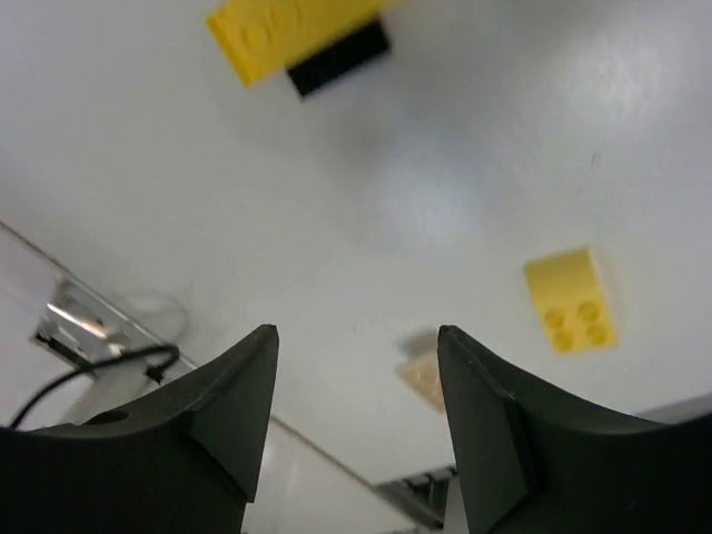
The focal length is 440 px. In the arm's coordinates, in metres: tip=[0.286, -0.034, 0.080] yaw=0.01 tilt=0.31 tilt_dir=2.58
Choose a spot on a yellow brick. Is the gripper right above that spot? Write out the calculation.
Yellow brick: at (564, 284)
Spot straight below the gripper: (406, 196)
Gap right in the image ~ 0.083 m
Gap up in the image ~ -0.029 m
Image right, in the arm's axes = (cos(yaw), sin(yaw)) = (cos(0.01), sin(0.01)) = (1.000, 0.010)
Image up, in the arm's axes = (-sin(yaw), cos(yaw)) = (-0.010, 1.000)
Move = gap right * image right + gap up * image up = 0.083 * (1.000, 0.010) + (-0.029) * (-0.010, 1.000) = (0.083, -0.028) m
Target = tip + move = (0.286, -0.034) + (0.083, -0.028) = (0.369, -0.062) m
Distance to move = sqrt(0.083**2 + (-0.028)**2) = 0.088 m
Lined up (within 0.02 m)? 0.088 >= 0.02, so no
